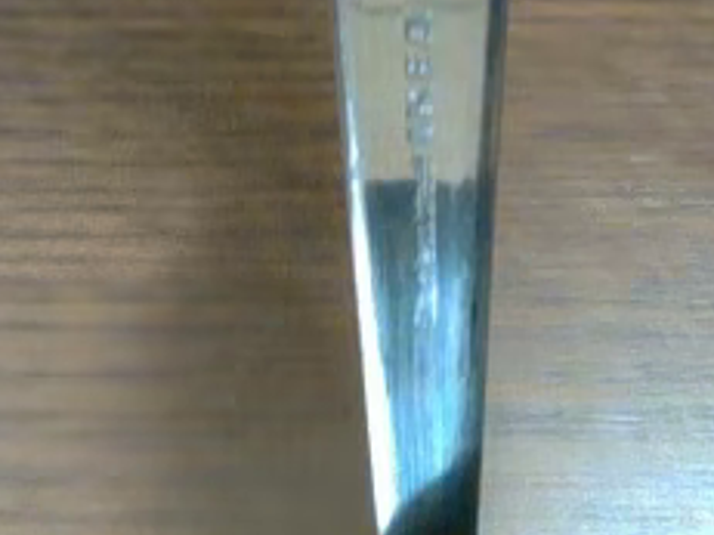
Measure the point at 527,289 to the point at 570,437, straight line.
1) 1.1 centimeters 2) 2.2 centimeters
2)

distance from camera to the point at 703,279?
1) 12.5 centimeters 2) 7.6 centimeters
1)

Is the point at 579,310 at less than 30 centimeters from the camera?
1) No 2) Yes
2)

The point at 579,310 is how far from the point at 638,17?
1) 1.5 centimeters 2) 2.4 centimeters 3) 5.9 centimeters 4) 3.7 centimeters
4)

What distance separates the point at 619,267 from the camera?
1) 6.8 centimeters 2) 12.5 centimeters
2)

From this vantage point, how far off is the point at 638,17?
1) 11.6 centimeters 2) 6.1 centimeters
1)

